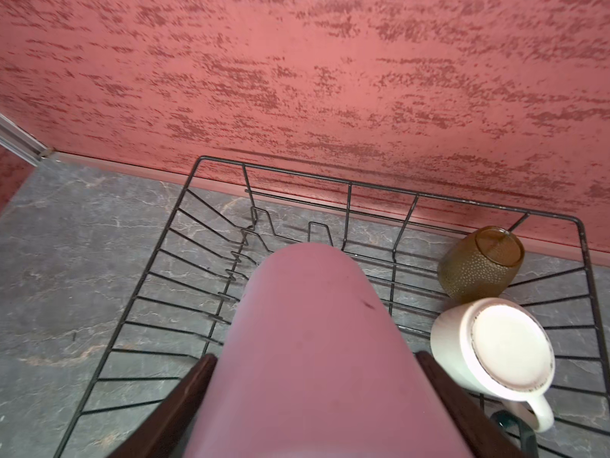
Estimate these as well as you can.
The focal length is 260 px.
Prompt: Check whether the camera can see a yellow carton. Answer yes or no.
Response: no

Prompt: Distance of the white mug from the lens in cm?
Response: The white mug sits about 23.4 cm away.

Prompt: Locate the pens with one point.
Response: I'd need a view that shows the pens, and this one doesn't.

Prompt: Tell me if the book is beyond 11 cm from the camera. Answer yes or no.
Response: I can't find the book in this picture.

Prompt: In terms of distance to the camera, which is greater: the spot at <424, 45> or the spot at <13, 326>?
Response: The spot at <13, 326>, it's more distant.

